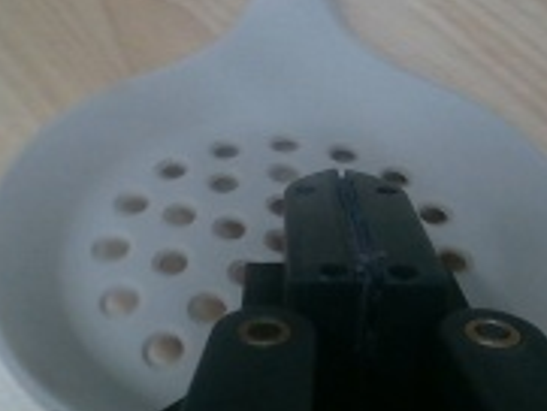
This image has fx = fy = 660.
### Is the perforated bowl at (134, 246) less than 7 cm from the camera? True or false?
False.

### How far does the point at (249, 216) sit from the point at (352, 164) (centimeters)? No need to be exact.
Estimated: 3 cm.

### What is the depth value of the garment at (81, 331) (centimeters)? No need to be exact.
I don't see the garment anywhere in the frame.

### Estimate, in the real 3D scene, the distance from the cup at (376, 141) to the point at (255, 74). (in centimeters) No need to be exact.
The camera can't see the cup from here.

